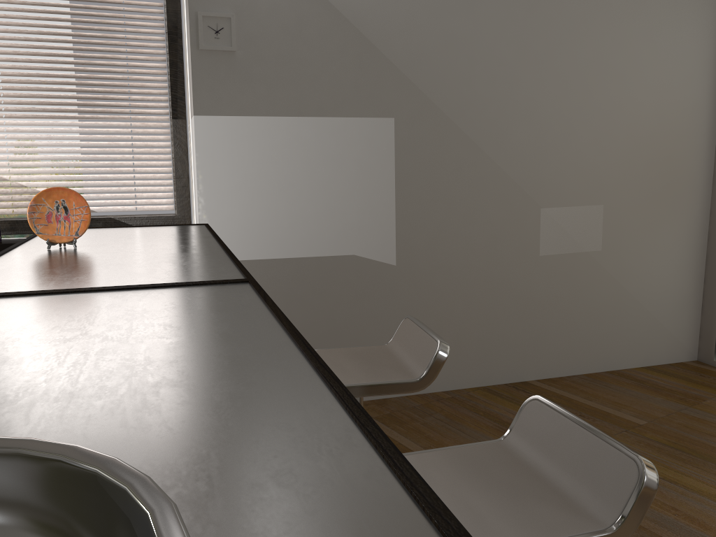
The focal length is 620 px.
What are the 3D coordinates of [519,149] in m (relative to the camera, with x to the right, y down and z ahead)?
(0.98, -0.72, 3.76)

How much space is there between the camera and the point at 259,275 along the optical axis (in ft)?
11.1

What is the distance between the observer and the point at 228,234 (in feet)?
10.9

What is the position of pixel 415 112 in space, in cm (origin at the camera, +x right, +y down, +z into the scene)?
(33, -88, 352)

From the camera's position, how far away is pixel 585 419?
3419 mm

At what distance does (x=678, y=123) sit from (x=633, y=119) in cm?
37

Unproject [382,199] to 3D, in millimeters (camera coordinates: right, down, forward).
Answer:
(138, -393, 3540)

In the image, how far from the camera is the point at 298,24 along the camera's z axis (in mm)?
3254

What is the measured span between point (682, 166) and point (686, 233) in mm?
463

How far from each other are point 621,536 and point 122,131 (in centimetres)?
310

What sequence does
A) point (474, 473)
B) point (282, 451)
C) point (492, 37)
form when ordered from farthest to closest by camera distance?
point (492, 37), point (474, 473), point (282, 451)

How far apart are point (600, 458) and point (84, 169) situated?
302 cm

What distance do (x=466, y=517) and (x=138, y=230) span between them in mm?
1860

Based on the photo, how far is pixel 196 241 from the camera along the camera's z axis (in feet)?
6.99

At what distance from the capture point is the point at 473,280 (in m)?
3.80

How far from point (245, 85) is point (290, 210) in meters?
0.69

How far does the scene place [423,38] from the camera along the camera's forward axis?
137 inches

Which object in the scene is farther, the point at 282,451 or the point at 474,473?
the point at 474,473

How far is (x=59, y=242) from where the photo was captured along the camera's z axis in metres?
1.96

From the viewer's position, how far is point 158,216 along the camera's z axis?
3.45 metres

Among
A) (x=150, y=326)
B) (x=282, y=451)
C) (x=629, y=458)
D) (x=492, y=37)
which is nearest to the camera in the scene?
(x=282, y=451)

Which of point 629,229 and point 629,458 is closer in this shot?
point 629,458
